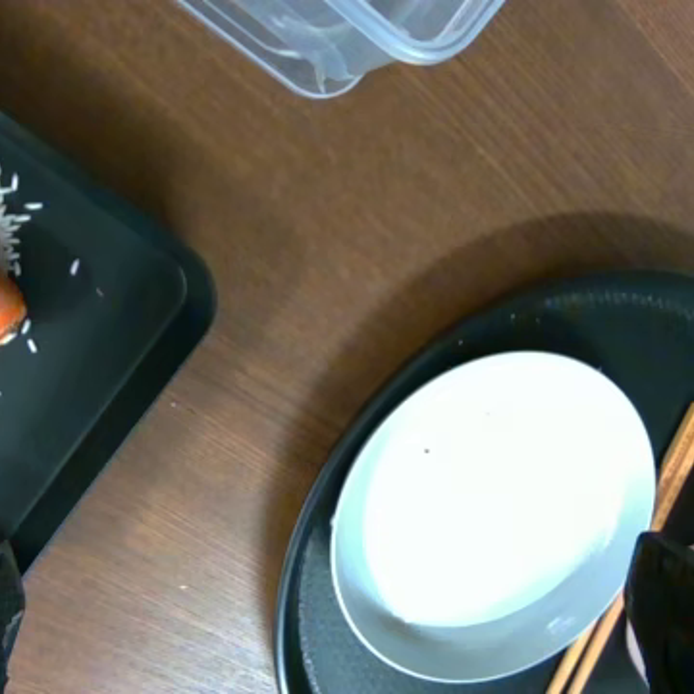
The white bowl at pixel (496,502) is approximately 19.1 cm in width.
